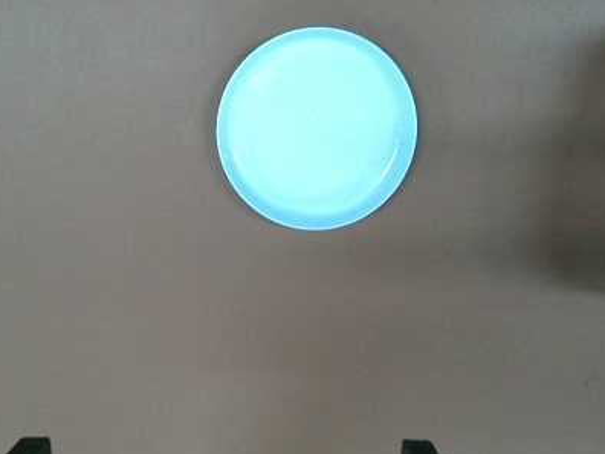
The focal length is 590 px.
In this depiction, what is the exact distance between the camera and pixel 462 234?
1.963 feet

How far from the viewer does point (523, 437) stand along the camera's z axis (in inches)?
25.75

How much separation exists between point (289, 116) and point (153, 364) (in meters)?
0.299

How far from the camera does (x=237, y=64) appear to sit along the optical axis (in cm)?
55.6

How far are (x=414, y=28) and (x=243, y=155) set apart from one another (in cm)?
19.4

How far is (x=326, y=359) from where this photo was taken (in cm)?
62.8

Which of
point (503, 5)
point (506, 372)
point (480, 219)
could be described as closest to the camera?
point (503, 5)

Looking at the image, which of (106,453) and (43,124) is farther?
(106,453)

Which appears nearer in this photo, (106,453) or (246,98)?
(246,98)

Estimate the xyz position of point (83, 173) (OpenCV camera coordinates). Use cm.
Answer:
(-21.8, -5.3, 57.6)

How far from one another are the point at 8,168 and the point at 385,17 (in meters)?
0.391

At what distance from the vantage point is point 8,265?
0.597m

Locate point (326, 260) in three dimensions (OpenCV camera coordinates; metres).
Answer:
(0.023, 0.034, 0.602)

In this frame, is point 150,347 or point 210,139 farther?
point 150,347

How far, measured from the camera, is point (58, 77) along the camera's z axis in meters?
0.554

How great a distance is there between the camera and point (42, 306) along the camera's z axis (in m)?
0.608

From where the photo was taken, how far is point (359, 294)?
0.611m

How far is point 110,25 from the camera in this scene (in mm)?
544

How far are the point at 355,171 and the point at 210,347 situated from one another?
9.41 inches

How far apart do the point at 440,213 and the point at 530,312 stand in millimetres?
144

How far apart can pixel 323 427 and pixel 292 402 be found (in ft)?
0.148

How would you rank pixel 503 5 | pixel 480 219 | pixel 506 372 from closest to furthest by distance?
pixel 503 5
pixel 480 219
pixel 506 372

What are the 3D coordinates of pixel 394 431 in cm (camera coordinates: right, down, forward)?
(10.1, 22.5, 65.0)
